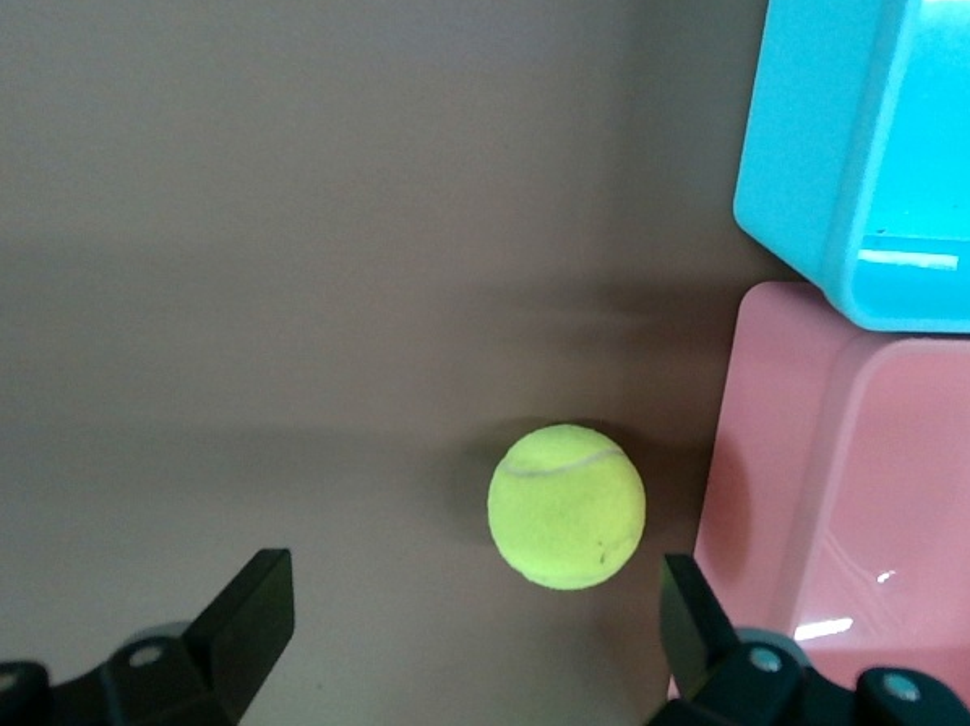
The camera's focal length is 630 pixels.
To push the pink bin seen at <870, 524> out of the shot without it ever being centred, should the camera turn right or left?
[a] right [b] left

b

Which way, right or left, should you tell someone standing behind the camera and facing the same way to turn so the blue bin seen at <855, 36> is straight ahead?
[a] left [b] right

b

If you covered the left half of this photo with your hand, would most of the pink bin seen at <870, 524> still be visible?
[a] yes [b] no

a

